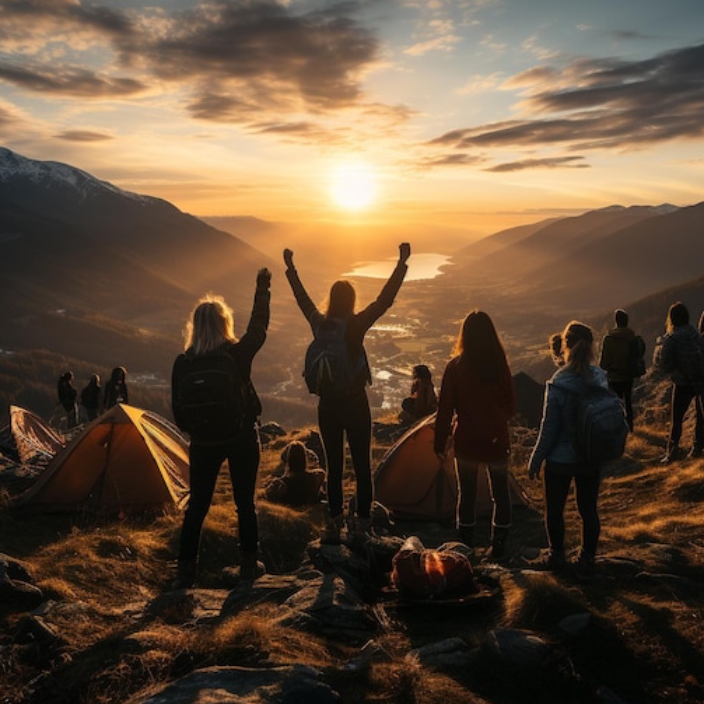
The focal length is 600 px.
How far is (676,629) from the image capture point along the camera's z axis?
5069 millimetres

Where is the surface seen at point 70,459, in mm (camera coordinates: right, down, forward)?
(-4814, 1846, 10428)

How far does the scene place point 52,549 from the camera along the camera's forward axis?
27.1ft

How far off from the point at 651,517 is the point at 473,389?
4454 millimetres

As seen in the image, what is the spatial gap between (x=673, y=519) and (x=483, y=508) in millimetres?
3185

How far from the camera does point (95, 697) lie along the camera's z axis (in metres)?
4.26

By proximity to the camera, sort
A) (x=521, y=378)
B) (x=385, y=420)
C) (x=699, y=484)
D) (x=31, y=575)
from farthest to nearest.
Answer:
1. (x=521, y=378)
2. (x=385, y=420)
3. (x=699, y=484)
4. (x=31, y=575)

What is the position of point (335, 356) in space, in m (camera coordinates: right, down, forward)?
(-0.21, 0.05, 7.59)

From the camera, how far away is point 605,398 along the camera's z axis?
6096 millimetres

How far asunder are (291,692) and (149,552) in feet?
18.0

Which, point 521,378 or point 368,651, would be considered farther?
point 521,378

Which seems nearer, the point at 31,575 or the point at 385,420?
the point at 31,575

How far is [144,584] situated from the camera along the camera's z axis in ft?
25.4

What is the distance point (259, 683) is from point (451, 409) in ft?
14.2

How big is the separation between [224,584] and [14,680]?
10.2ft

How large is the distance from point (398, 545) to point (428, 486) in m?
3.14

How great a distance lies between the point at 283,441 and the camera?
20.6m

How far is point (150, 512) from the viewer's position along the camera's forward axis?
1048 cm

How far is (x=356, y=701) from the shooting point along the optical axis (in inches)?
168

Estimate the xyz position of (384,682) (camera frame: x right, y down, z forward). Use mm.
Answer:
(244, 2459, 4514)

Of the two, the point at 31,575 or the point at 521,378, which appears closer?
the point at 31,575

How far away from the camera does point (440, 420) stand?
24.8ft

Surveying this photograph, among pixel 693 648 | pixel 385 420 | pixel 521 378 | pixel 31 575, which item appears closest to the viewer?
pixel 693 648
